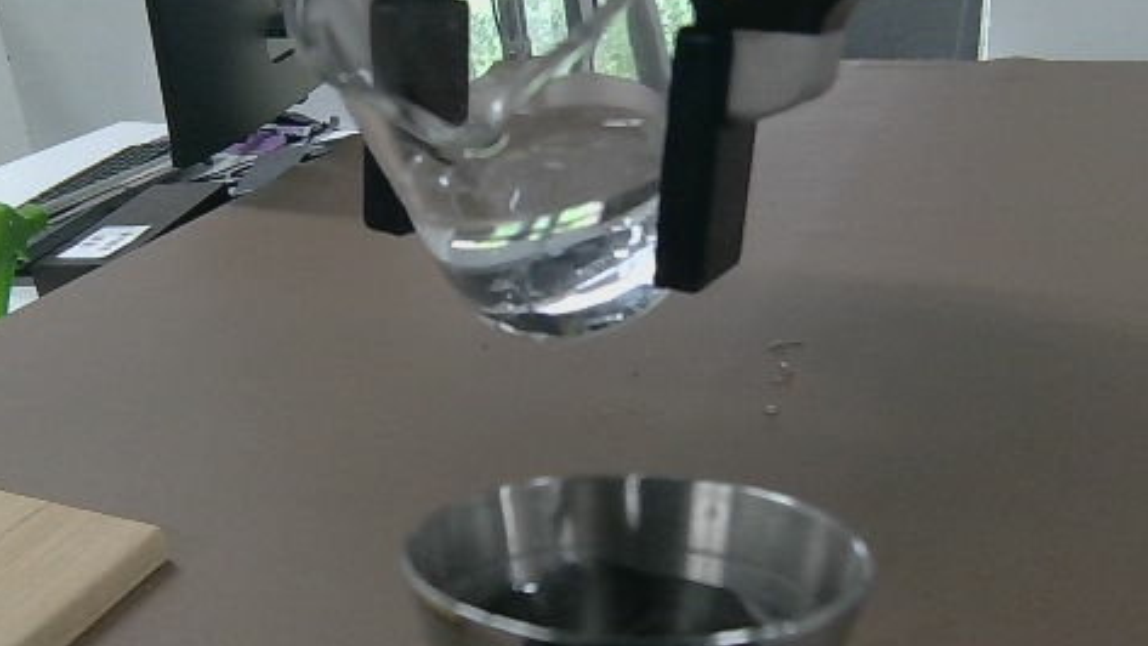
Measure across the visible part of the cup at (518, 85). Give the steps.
Physical span ≈ 4.5 cm
Endpoints: (353, 110), (667, 63)
Apparent span = √((667 - 353)² + (110 - 63)²) = 317 px
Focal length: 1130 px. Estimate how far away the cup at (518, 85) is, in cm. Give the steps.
Distance from the camera = focal length · physical span / apparent span = 1130 · 4.5 / 317 = 16.0 cm
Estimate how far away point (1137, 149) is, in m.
0.887
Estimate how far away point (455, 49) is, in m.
0.153
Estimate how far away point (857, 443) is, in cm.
52.3
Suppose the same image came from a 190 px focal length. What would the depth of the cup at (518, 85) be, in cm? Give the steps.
Distance from the camera = focal length · physical span / apparent span = 190 · 4.5 / 317 = 2.7 cm
